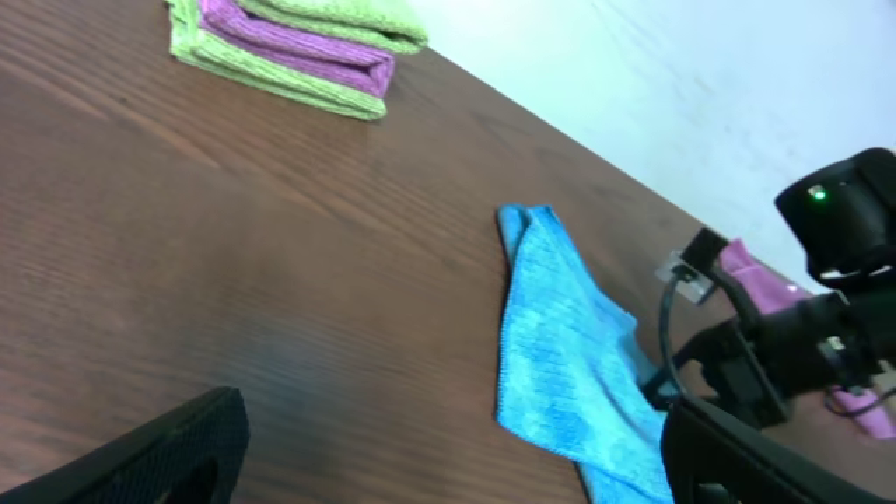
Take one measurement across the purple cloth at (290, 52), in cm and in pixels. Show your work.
Actual span ≈ 2.7 cm
Edges: (286, 65), (298, 29)
Apparent span = sqrt((298 - 286)^2 + (65 - 29)^2) = 38 px
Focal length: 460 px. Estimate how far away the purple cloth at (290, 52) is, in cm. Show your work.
Depth = focal length * actual span / apparent span = 460 * 2.7 / 38 = 32.7 cm
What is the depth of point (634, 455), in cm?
32.8
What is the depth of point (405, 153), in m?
0.398
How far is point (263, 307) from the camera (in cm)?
24.0
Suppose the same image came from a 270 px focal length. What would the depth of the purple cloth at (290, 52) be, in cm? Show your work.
Depth = focal length * actual span / apparent span = 270 * 2.7 / 38 = 19.2 cm
